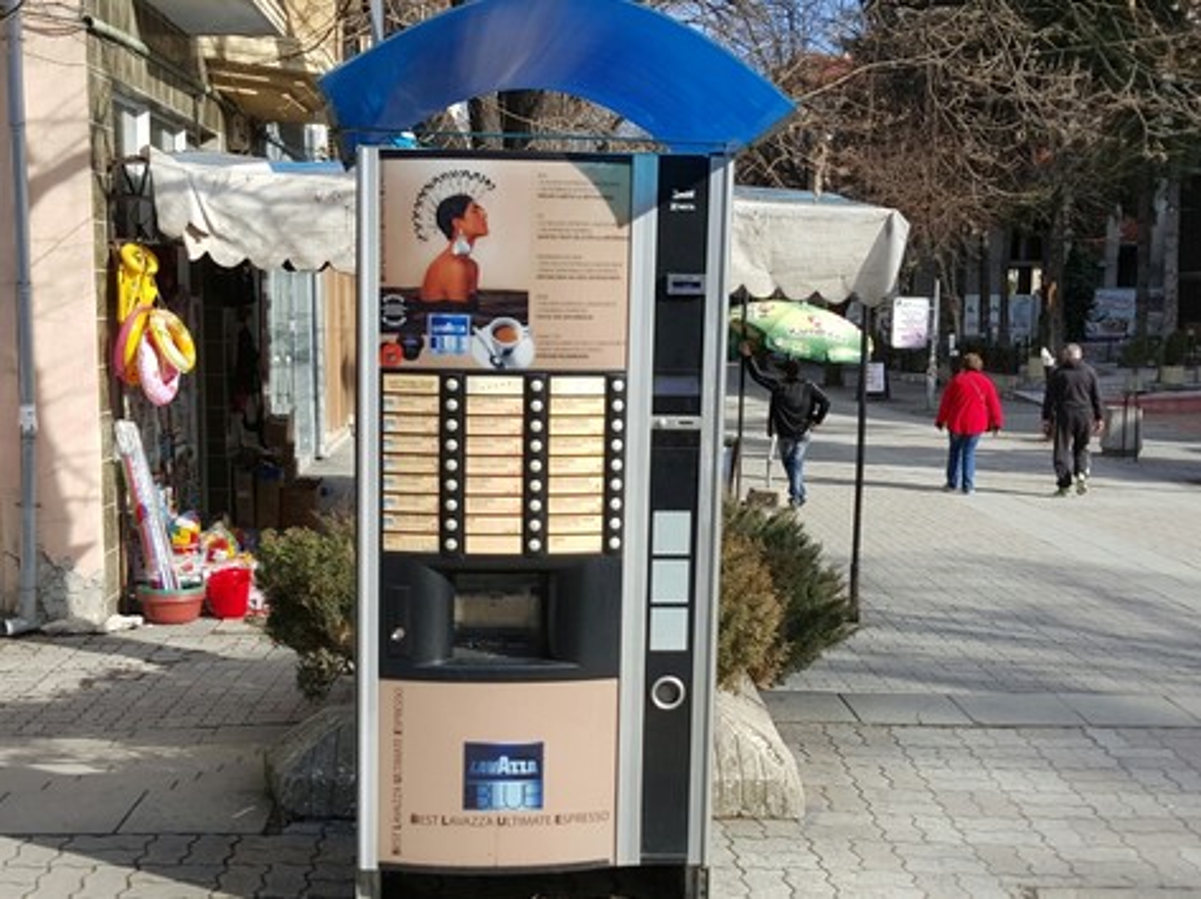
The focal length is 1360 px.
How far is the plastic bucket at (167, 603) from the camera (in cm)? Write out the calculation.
Endpoints: (137, 598), (204, 597)
Physical span ≈ 40.8 cm
Apparent span = √((204 − 137)² + (598 − 597)²) = 67 px
Depth = focal length × physical span ÷ apparent span = 1360 × 40.8 ÷ 67 = 828.2 cm
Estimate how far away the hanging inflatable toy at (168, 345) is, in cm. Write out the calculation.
Endpoints: (155, 308), (189, 372)
Physical span ≈ 43.2 cm
Apparent span = √((189 − 155)² + (372 − 308)²) = 72 px
Depth = focal length × physical span ÷ apparent span = 1360 × 43.2 ÷ 72 = 816.0 cm
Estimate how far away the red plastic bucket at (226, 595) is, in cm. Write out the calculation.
Endpoints: (229, 565), (229, 620)
Physical span ≈ 34.1 cm
Apparent span = 620 − 565 = 55 px
Depth = focal length × physical span ÷ apparent span = 1360 × 34.1 ÷ 55 = 843.2 cm
